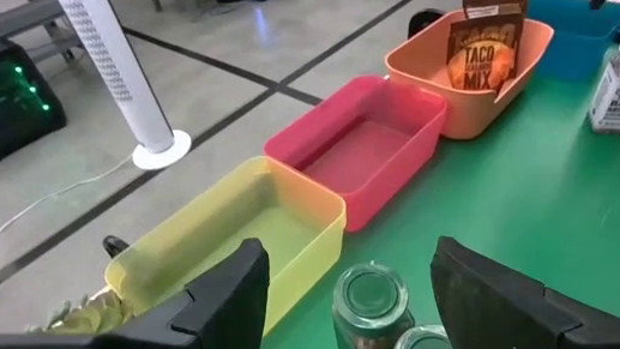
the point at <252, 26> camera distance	3.07 m
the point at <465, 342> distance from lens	0.08 m
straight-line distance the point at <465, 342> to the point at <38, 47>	3.32 m
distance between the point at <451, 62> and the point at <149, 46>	3.09 m
